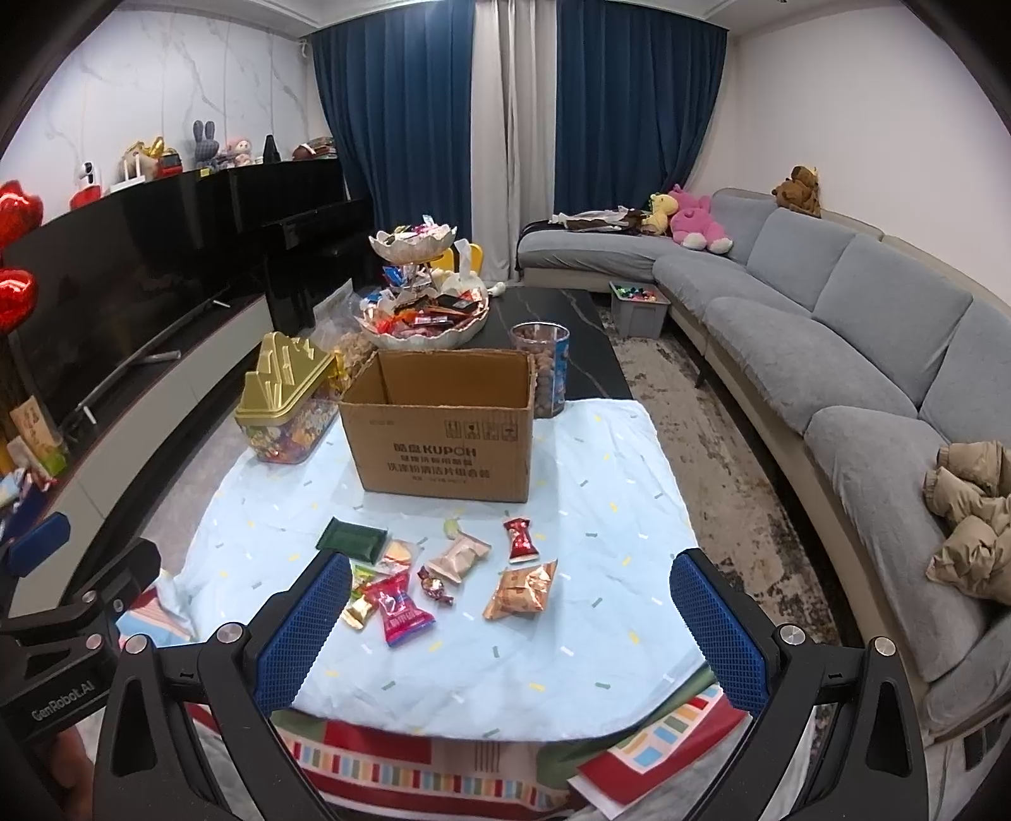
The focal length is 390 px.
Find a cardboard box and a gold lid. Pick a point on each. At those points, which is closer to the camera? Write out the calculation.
Cardboard box: at (433, 423), depth ≈ 43.7 cm
Gold lid: at (292, 366), depth ≈ 56.3 cm
Depths: 43.7 < 56.3
Answer: cardboard box
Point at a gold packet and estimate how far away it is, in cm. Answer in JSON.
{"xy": [521, 591], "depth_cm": 36.5}
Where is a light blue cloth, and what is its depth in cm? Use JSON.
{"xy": [584, 668], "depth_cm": 33.1}
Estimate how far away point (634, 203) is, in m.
2.400
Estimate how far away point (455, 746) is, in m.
0.349
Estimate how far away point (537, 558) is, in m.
0.440
